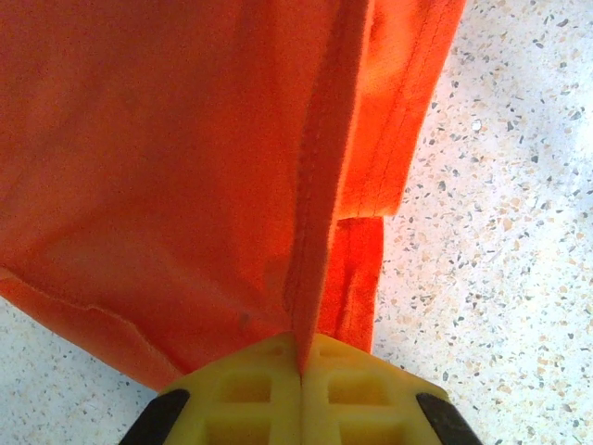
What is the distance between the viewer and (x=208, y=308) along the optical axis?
18.2 centimetres

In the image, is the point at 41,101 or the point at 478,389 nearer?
the point at 478,389

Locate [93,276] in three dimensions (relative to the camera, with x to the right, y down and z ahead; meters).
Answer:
(-0.111, 0.030, 0.195)

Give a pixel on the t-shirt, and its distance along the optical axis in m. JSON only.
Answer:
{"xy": [168, 168], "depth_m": 0.178}

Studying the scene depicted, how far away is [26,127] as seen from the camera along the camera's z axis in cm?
19.5

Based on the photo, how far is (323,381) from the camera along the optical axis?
67 millimetres

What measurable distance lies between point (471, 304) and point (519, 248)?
33 millimetres

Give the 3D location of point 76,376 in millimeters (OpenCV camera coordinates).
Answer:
(-135, 95, 219)

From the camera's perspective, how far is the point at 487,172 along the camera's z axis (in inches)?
6.29

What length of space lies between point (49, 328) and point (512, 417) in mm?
253

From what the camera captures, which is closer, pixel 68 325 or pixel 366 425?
pixel 366 425

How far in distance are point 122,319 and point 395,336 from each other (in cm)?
14.5

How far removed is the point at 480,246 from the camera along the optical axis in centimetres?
16.3

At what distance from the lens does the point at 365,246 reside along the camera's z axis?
0.561 ft

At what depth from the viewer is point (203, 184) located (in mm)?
175

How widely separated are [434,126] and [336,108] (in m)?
0.05

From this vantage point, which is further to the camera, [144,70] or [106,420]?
[106,420]

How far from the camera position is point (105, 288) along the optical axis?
0.20m
